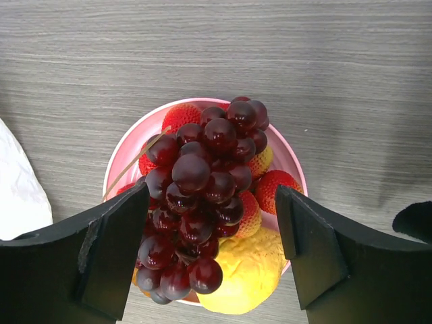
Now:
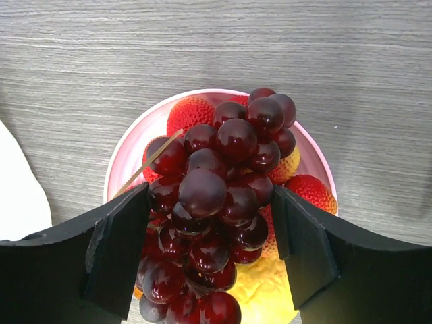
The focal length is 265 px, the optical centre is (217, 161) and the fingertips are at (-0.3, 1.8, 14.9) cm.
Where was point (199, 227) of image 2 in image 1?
[188, 203]
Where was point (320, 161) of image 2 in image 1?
[292, 159]
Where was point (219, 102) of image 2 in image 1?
[206, 107]
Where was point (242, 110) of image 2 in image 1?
[224, 113]
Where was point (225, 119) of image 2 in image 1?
[209, 119]
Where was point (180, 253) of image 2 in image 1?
[171, 228]
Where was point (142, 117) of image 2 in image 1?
[138, 122]
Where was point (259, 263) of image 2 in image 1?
[240, 244]
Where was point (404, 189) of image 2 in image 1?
[365, 183]
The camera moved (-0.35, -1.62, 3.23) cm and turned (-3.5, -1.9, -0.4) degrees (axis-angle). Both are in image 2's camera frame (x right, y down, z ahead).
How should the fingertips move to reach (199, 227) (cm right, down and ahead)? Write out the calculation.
Same point in image 1: (188, 203)
Lens distortion: small
With the camera's turn undone = (188, 203) rotated by (3.5, 1.9, 0.4) degrees = (197, 186)
Parallax in y = 186 - 227 = -41 px
Pixels from centre = 186 - 161 = 25 px
Depth = (focal length * move down - pixels from centre * move ahead) / parallax = (265 * (-1.62) - 25 * 3.23) / (-41) = (-429.3 - 80.75) / (-41) = -510.05 / (-41) = 12.4 cm
Right of the camera = (x - centre x) * depth / focal length = (199 - 217) * 12.4 / 265 = -0.8 cm
Down from the camera = (y - centre y) * depth / focal length = (227 - 161) * 12.4 / 265 = 3.1 cm
From the fingertips = (right, down, depth) - fingertips = (-0.8, 3.1, 12.4) - (-0.3, 1.8, 14.9) = (-0.5, 1.3, -2.5) cm
Between the fingers? maybe
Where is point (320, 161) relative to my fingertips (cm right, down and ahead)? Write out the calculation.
Same point in image 1: (292, 159)
Lens distortion: small
With the camera's turn undone = (292, 159) rotated by (3.5, 1.9, 0.4) degrees = (302, 143)
Parallax in x = 302 - 320 = -18 px
Pixels from centre = 302 - 217 = 85 px
Depth = (focal length * move right - pixels from centre * move ahead) / parallax = (265 * (-0.35) - 85 * 3.23) / (-18) = (-92.75 - 274.55) / (-18) = -367.3 / (-18) = 20.4 cm
Right of the camera = (x - centre x) * depth / focal length = (320 - 217) * 20.4 / 265 = 7.9 cm
Down from the camera = (y - centre y) * depth / focal length = (161 - 161) * 20.4 / 265 = 0.0 cm
From the fingertips = (right, down, depth) - fingertips = (7.9, 0.0, 20.4) - (-0.3, 1.8, 14.9) = (8.2, -1.8, 5.5) cm
Between the fingers? no
